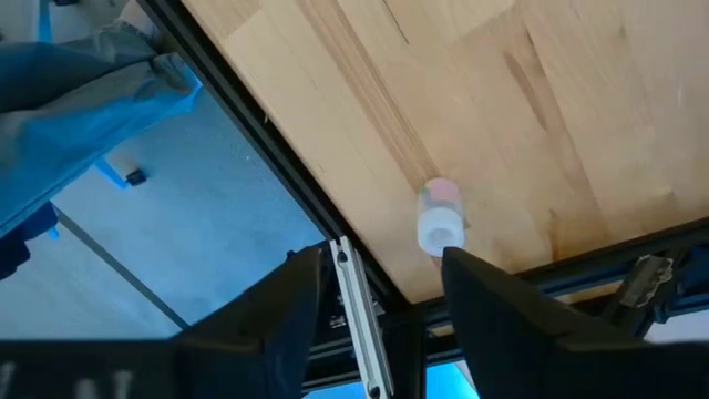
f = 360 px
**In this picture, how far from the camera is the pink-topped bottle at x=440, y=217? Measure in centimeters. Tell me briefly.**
The range from the camera to the pink-topped bottle at x=440, y=217 is 24.8 centimetres.

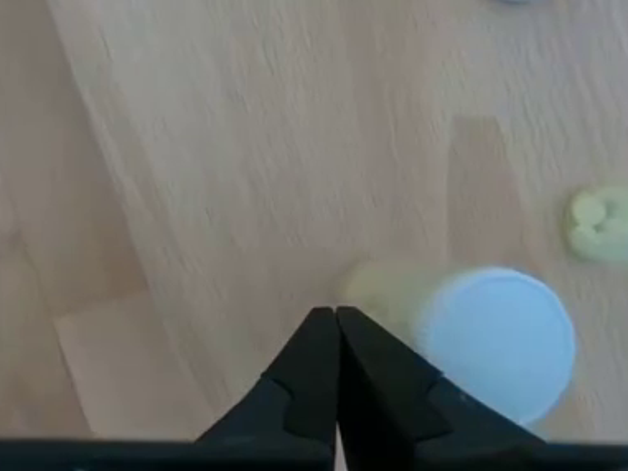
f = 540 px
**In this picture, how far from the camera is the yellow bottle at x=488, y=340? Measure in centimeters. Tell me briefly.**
The range from the camera to the yellow bottle at x=488, y=340 is 9.0 centimetres.

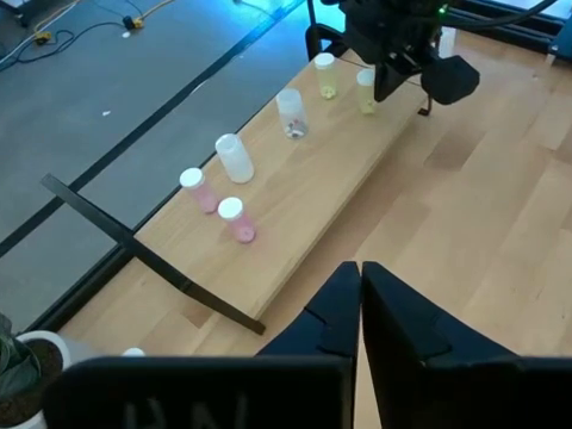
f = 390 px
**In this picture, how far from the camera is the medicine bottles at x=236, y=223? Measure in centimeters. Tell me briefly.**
The range from the camera to the medicine bottles at x=236, y=223 is 42.9 centimetres.

